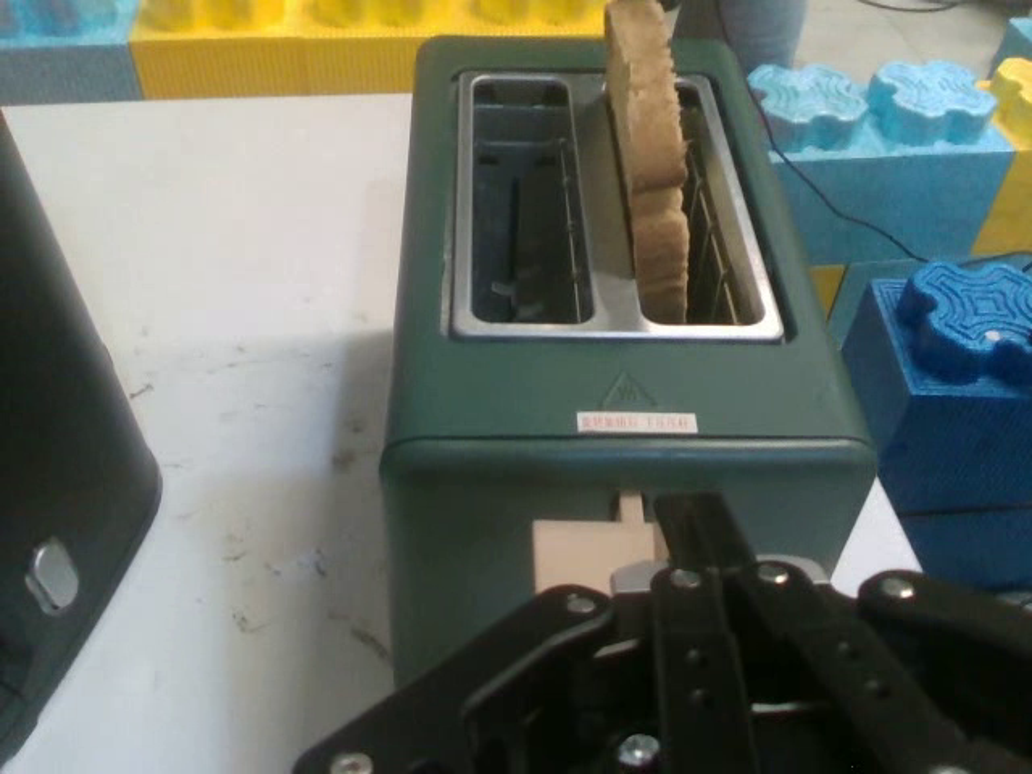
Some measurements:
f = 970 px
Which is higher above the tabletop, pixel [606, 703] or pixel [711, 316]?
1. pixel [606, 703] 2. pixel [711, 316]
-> 1
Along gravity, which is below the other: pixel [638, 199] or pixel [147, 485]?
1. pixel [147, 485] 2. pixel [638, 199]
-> 1
